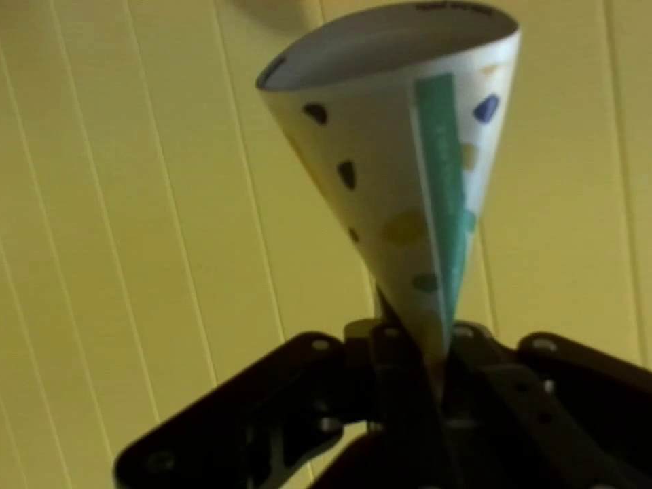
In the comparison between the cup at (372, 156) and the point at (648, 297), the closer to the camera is the cup at (372, 156).
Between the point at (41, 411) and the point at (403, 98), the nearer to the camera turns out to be the point at (403, 98).
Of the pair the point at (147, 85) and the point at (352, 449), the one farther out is the point at (147, 85).
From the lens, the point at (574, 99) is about 30 centimeters away.
